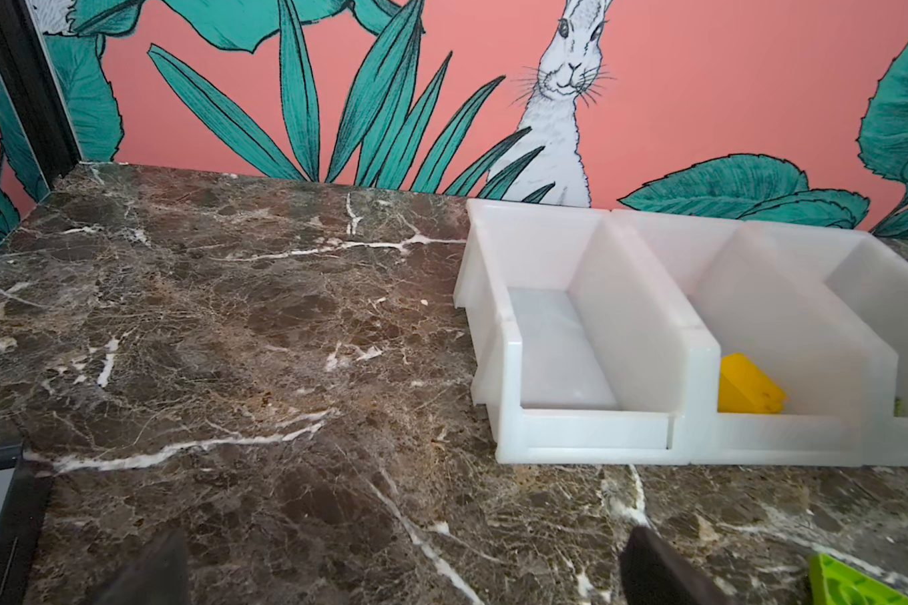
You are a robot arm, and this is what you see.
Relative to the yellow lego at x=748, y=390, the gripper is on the left.
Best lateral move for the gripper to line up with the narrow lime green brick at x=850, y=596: right.
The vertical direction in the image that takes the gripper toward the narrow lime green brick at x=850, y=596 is down.
